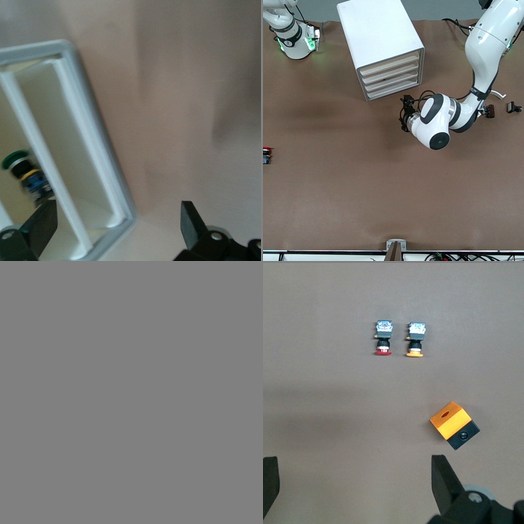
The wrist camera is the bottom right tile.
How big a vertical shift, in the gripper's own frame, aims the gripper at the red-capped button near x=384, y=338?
Up by 72 millimetres.
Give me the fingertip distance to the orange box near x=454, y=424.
438 millimetres.
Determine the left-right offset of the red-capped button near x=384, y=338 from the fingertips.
Right by 43 millimetres.
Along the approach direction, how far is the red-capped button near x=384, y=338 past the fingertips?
438 millimetres.
